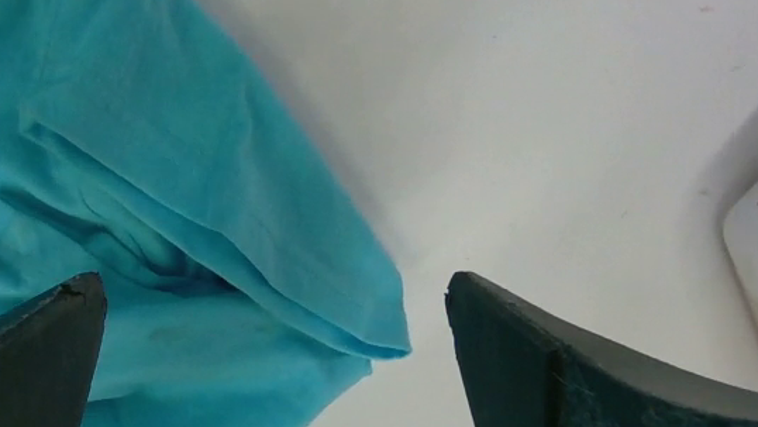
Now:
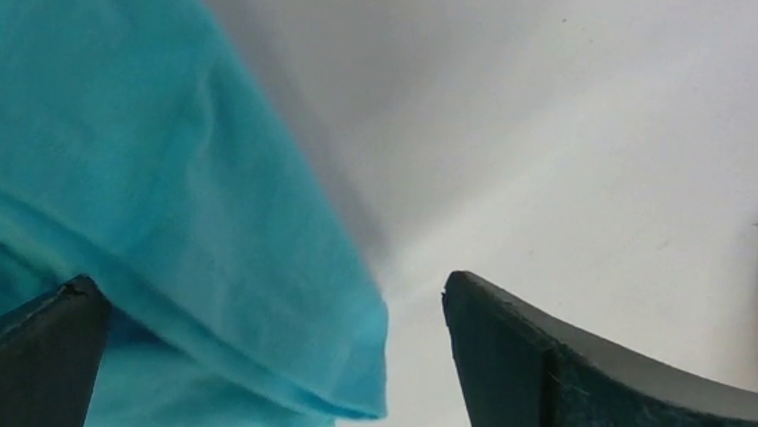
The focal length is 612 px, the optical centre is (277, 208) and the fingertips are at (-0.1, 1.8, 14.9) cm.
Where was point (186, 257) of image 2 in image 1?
[245, 223]
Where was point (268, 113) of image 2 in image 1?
[287, 112]
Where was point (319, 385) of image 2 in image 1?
[354, 329]
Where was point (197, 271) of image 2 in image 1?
[253, 234]
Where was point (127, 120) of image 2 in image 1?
[196, 123]
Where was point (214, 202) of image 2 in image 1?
[260, 182]
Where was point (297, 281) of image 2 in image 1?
[326, 245]
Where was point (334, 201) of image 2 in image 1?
[343, 184]
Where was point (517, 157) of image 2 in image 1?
[480, 143]
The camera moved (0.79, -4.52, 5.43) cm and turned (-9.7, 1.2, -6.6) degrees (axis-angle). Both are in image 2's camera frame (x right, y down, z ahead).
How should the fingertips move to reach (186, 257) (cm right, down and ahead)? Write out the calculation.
Match in image 1: (245, 223)
Lens distortion: small
Without the rotation = (245, 223) rotated by (9.7, -1.2, 6.6) degrees = (236, 114)
Disparity in y = 114 - 257 = -143 px
Pixels from centre = 114 - 208 = -94 px
Depth = (focal length * move down - pixels from centre * move ahead) / disparity = (612 * (-4.52) - (-94) * 5.43) / (-143) = (-2766.24 - (-510.42)) / (-143) = -2255.82 / (-143) = 15.8 cm
Right of the camera = (x - centre x) * depth / focal length = (186 - 277) * 15.8 / 612 = -2.3 cm
Down from the camera = (y - centre y) * depth / focal length = (257 - 208) * 15.8 / 612 = 1.3 cm
Offset = (right, down, depth) - fingertips = (-2.3, 1.3, 15.8) - (-0.1, 1.8, 14.9) = (-2.2, -0.5, 0.9) cm
Between the fingers? maybe
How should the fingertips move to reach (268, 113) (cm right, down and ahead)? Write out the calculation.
Match in image 1: (287, 112)
Lens distortion: small
Without the rotation = (287, 112) rotated by (9.7, -1.2, 6.6) degrees = (292, 3)
Disparity in y = 3 - 113 = -110 px
Pixels from centre = 3 - 208 = -205 px
Depth = (focal length * move down - pixels from centre * move ahead) / disparity = (612 * (-4.52) - (-205) * 5.43) / (-110) = (-2766.24 - (-1113.15)) / (-110) = -1653.09 / (-110) = 15.0 cm
Right of the camera = (x - centre x) * depth / focal length = (268 - 277) * 15.0 / 612 = -0.2 cm
Down from the camera = (y - centre y) * depth / focal length = (113 - 208) * 15.0 / 612 = -2.3 cm
Offset = (right, down, depth) - fingertips = (-0.2, -2.3, 15.0) - (-0.1, 1.8, 14.9) = (-0.1, -4.1, 0.1) cm
Between the fingers? no
